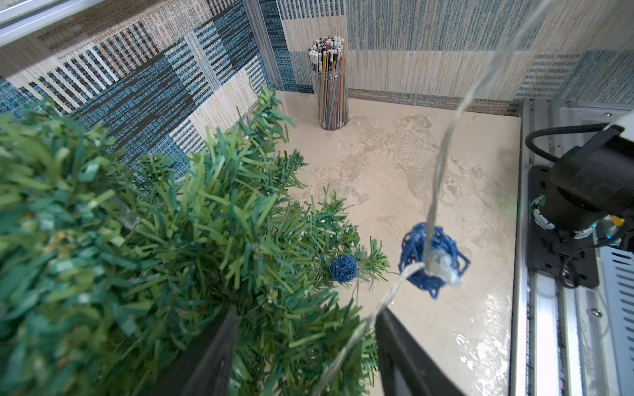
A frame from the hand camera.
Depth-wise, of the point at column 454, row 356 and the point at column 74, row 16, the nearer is the point at column 454, row 356.
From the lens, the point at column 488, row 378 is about 10.8 in away.
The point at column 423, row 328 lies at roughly 12.4 in from the camera.
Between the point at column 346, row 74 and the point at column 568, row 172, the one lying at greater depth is the point at column 346, row 74.
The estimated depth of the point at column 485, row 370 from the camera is 10.9 in.
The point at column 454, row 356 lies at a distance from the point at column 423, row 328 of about 1.7 in.
